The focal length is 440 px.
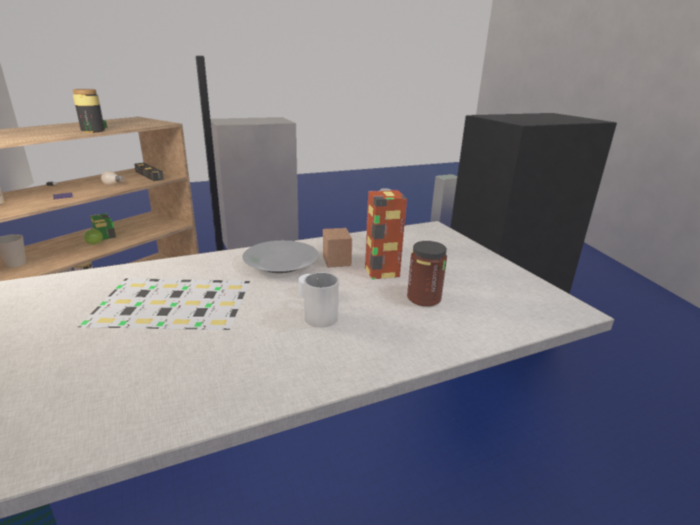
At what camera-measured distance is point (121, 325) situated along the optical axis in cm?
86.5

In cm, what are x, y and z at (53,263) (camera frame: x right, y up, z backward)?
(-109.0, -0.5, -161.1)

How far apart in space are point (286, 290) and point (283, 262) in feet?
0.47

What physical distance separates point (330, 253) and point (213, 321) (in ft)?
1.16

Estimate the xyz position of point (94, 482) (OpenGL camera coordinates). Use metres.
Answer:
(-0.333, -0.286, -0.569)

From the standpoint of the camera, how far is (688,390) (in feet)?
6.91

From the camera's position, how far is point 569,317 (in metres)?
0.95

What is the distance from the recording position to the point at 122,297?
0.97 meters

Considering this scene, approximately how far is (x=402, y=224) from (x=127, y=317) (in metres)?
0.63

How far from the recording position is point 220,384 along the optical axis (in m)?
0.72

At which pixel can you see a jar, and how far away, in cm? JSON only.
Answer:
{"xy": [427, 273], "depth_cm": 92.8}

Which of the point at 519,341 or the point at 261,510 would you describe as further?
the point at 261,510

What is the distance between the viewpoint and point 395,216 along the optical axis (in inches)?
40.20

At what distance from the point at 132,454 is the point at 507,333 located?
0.69 meters

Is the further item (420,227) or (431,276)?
(420,227)

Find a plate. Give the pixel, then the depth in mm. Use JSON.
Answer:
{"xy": [280, 255], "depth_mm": 1180}

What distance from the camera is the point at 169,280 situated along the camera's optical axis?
1.04 metres

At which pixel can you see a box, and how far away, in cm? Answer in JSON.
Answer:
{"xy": [337, 248], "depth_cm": 111.4}

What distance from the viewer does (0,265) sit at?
62.40 inches
